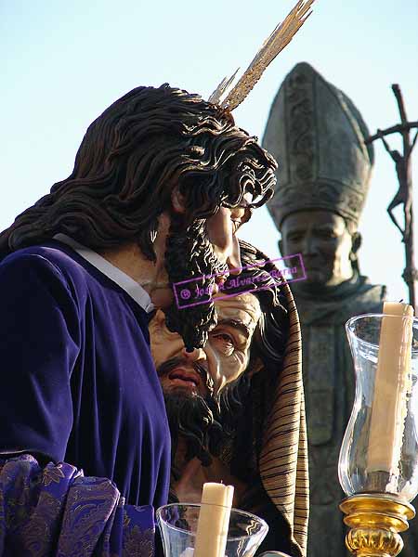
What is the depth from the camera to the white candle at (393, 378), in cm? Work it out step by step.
Edge pixels: (401, 302), (382, 471)
Actual size across the line of sight: about 28.0 cm
Size in the image = sqrt((401 - 382)^2 + (471 - 302)^2) = 170 px
Focal length: about 2700 px
Distance = focal length * actual size / size in the image = 2700 * 28.0 / 170 = 444.7 cm
